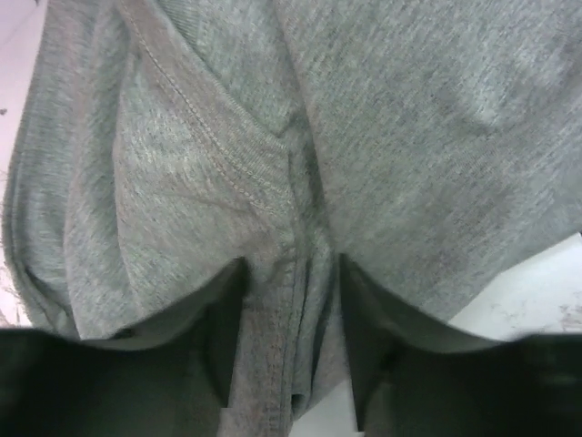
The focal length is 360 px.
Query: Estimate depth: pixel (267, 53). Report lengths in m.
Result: 0.118 meters.
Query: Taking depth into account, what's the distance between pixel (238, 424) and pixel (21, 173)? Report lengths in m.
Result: 0.186 meters.
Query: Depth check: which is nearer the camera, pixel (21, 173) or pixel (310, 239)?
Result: Pixel (310, 239).
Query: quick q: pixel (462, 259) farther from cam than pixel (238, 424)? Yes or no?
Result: No.
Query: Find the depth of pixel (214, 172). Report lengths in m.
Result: 0.127 meters.
